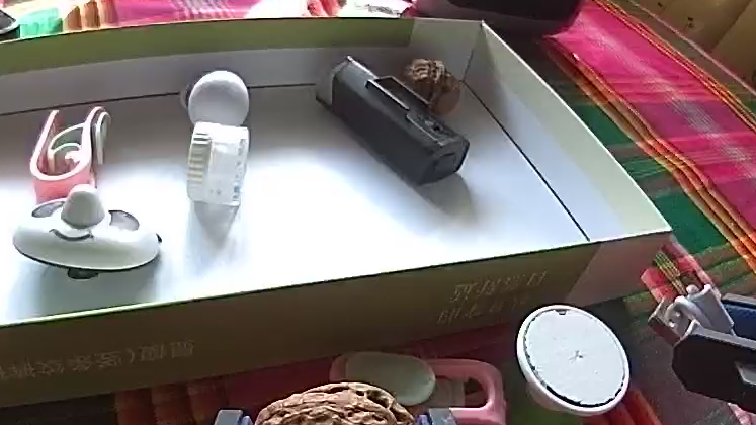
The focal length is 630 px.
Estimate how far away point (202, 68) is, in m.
0.252
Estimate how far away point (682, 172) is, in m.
0.287
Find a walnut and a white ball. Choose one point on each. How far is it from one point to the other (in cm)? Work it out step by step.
Walnut: pixel (430, 81), depth ≈ 25.6 cm
White ball: pixel (217, 99), depth ≈ 22.7 cm
Difference across the image ≈ 8.7 cm
Depth difference = 25.6 - 22.7 = 2.9 cm
Straight-line distance = √(difference across the image² + depth difference²) = √(8.7² + 2.9²) = 9.2 cm
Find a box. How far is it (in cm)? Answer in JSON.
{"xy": [334, 254], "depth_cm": 20.8}
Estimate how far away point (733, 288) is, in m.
0.233
